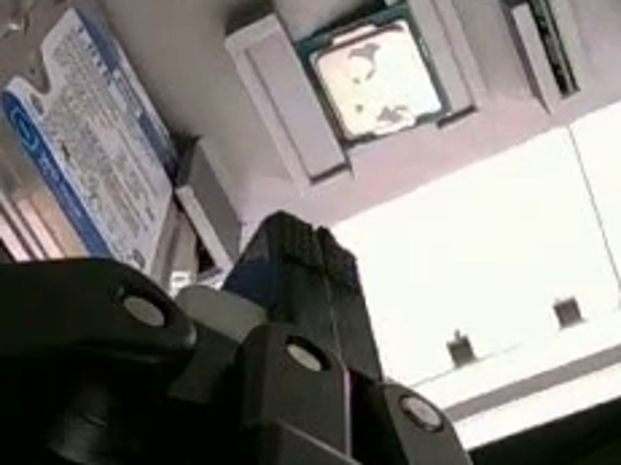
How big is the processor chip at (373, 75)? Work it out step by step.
Physical span ≈ 3.4 cm
Opposite edges: (353, 27), (397, 131)
Span in pixels = √((397 - 353)² + (131 - 27)²) = 113 px
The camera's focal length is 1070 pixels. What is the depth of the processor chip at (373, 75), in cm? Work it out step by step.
Depth = focal length · physical span / span in pixels = 1070 · 3.4 / 113 = 32.2 cm
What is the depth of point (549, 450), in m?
1.33
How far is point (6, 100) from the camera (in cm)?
22.5
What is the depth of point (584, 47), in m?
0.32
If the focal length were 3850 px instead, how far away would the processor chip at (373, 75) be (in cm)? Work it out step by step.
Depth = focal length · physical span / span in pixels = 3850 · 3.4 / 113 = 115.8 cm
